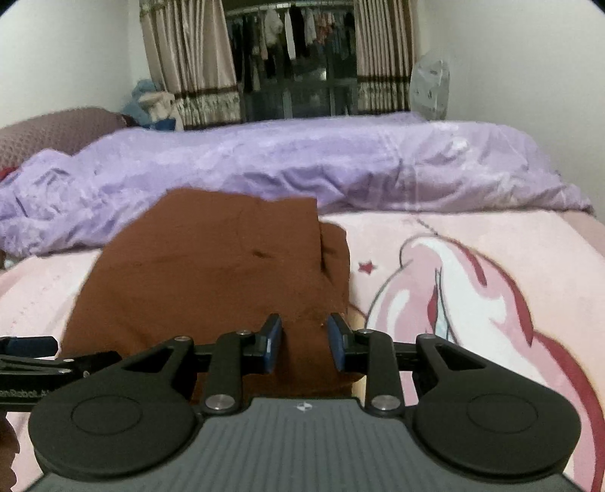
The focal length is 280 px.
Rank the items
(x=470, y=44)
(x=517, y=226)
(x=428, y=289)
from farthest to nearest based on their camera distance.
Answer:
1. (x=470, y=44)
2. (x=517, y=226)
3. (x=428, y=289)

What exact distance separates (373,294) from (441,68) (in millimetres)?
2399

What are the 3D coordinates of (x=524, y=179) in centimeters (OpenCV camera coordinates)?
(49.4, -16.3, 46.5)

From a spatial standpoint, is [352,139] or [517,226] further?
[352,139]

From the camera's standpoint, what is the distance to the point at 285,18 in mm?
2172

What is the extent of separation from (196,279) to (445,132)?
28.41 inches

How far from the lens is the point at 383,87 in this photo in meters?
2.090

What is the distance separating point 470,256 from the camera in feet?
1.156

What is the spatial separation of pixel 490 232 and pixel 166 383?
19.25 inches

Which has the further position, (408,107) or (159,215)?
(408,107)

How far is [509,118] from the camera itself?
1209 millimetres

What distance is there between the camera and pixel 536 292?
0.270 meters

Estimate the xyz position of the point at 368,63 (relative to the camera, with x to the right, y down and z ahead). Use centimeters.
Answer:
(56.8, -164.8, 198.2)

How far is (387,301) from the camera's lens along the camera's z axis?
303 millimetres

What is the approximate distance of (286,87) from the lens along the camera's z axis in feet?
9.580

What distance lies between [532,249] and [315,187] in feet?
1.322

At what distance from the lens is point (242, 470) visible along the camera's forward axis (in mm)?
37

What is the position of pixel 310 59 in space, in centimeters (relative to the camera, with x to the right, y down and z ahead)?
(8.3, -224.4, 269.1)

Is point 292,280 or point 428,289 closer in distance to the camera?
point 292,280

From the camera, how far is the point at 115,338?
16.4 centimetres

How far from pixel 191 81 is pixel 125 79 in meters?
0.820

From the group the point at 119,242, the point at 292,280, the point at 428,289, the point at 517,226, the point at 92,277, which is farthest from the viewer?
the point at 517,226

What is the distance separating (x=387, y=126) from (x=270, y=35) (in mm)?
2592
